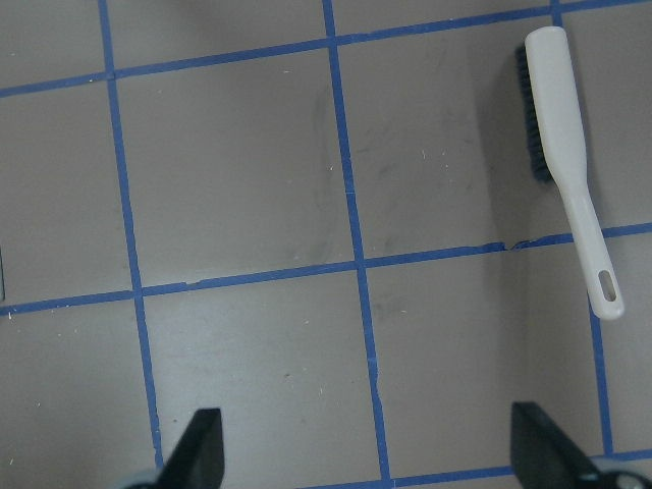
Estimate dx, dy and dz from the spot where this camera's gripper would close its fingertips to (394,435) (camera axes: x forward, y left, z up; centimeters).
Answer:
(34.8, -6.0, -14.6)

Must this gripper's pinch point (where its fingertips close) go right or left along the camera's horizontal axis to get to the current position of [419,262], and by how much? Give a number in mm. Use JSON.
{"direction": "right", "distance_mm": 86}

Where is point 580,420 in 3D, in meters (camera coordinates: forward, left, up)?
(0.500, -0.268, -0.185)

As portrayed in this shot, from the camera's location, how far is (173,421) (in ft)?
1.70

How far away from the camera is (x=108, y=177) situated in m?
0.51

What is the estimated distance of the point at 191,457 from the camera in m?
0.12

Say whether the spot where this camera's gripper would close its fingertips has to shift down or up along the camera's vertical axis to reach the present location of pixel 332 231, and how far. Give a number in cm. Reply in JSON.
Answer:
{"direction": "up", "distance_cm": 7.3}

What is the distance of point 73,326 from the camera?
0.52 m

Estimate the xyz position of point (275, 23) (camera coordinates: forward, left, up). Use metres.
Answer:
(0.502, 0.055, 0.236)

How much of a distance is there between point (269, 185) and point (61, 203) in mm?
229

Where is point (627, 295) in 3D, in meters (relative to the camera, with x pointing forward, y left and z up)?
(0.495, -0.315, -0.052)

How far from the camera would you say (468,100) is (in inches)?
19.53

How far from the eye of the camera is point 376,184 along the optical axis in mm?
502

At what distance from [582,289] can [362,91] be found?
312mm

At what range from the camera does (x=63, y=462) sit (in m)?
0.52

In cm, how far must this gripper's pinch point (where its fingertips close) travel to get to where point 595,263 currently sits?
34.2

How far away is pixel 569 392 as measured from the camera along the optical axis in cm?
50.0

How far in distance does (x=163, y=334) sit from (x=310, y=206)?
0.697ft

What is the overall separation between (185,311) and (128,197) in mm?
139

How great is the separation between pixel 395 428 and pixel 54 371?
1.247 feet

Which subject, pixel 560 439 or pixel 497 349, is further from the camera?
pixel 497 349

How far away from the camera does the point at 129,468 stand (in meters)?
0.52

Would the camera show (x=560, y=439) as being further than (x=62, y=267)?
No

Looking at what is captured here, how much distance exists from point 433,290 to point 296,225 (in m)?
0.16
